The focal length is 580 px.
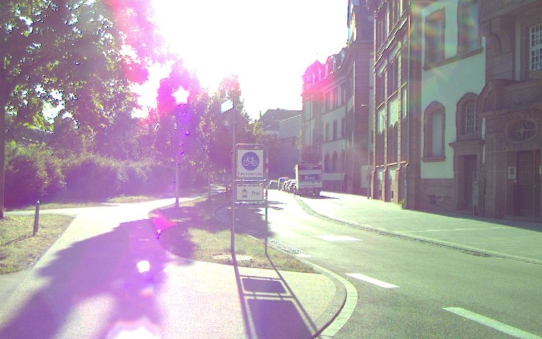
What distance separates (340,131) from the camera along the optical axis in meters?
76.2

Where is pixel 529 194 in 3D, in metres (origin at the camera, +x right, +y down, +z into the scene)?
(9.26, 0.86, 23.00)

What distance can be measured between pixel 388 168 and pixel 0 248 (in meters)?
33.4

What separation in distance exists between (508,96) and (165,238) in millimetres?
16014

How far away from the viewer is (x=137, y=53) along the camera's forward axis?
1664cm

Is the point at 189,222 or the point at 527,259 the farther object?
the point at 189,222

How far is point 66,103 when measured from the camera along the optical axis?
1795cm

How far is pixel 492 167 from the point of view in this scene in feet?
78.3

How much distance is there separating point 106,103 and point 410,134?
57.2 feet

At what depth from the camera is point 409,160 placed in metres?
30.6

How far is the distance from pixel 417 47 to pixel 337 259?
21.2 meters

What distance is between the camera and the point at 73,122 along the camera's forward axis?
18.0 metres

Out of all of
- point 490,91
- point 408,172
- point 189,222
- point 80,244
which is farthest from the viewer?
point 408,172

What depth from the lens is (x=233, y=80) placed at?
47074 mm

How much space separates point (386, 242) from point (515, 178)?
11483 mm

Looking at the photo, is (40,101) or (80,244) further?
(40,101)

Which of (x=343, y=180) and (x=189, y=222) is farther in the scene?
(x=343, y=180)

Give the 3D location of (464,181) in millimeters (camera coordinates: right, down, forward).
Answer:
(8347, 519, 27321)

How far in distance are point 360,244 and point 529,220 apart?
8.66m

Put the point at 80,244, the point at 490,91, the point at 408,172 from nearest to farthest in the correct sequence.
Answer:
the point at 80,244 → the point at 490,91 → the point at 408,172

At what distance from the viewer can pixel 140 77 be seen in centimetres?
1791

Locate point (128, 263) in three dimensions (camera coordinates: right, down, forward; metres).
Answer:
(-2.16, 1.36, 8.50)

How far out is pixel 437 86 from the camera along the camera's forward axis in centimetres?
2883
